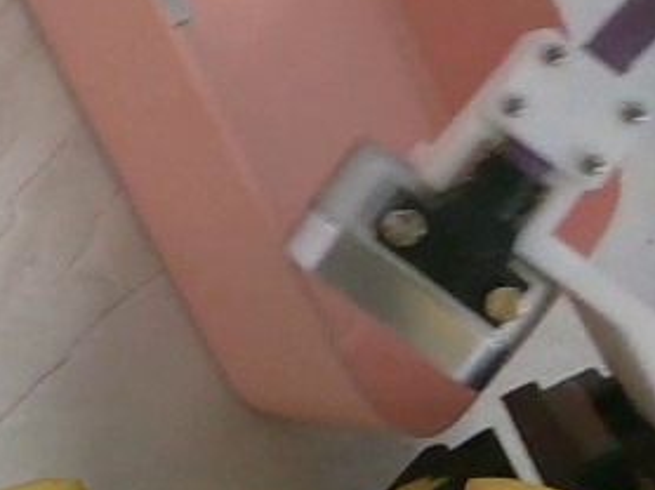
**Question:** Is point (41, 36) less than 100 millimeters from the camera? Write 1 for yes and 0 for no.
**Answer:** 0

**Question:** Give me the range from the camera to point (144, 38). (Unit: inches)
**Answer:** 6.4 inches

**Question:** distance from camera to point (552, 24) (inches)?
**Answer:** 10.2 inches

